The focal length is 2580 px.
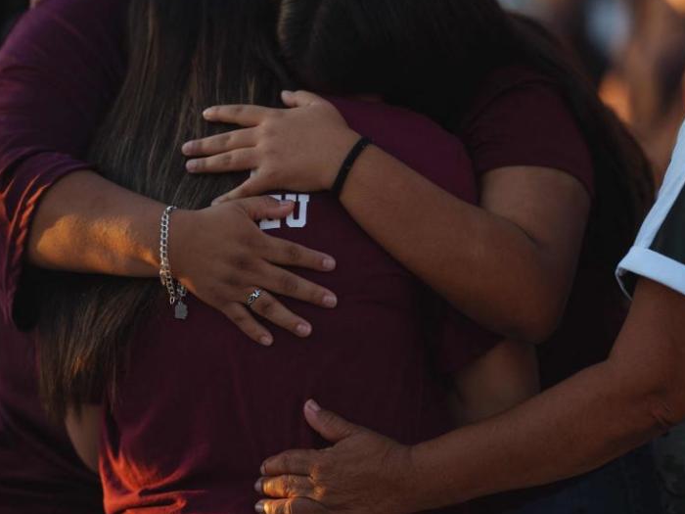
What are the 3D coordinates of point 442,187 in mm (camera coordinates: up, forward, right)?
(96, 3550, 138)

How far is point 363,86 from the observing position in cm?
365

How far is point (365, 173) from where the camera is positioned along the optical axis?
3427mm

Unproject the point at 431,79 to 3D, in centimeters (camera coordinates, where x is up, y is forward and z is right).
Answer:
(26, 372, 13)

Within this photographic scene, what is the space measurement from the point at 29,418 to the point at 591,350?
1.02 m

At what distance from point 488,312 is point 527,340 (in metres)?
0.16

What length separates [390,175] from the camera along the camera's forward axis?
3.43m

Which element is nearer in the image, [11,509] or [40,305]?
[40,305]

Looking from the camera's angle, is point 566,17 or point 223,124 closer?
point 223,124

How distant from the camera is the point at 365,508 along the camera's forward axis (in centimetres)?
347

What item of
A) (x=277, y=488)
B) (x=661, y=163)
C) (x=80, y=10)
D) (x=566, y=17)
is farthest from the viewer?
(x=566, y=17)

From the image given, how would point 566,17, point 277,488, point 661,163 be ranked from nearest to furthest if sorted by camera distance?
1. point 277,488
2. point 661,163
3. point 566,17

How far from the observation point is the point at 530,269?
355cm

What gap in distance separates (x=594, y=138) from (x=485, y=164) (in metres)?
0.44

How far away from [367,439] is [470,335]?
244 millimetres

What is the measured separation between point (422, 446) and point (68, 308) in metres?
0.61

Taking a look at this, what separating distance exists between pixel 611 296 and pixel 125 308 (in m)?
1.00

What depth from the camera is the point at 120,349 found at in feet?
11.6

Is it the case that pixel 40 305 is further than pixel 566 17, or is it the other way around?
pixel 566 17

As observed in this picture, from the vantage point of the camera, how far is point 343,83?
3.63m

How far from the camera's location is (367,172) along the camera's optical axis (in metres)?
3.43

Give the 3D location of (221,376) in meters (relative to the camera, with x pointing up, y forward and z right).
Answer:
(-0.16, 3.42, -0.16)

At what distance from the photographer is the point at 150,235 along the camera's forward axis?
137 inches
